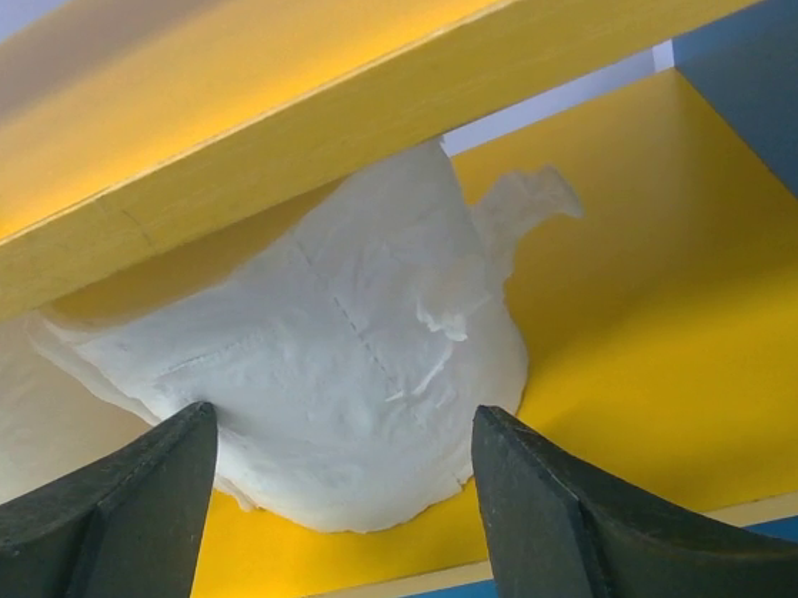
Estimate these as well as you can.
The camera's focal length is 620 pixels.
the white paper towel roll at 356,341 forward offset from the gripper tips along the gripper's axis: 9 millimeters
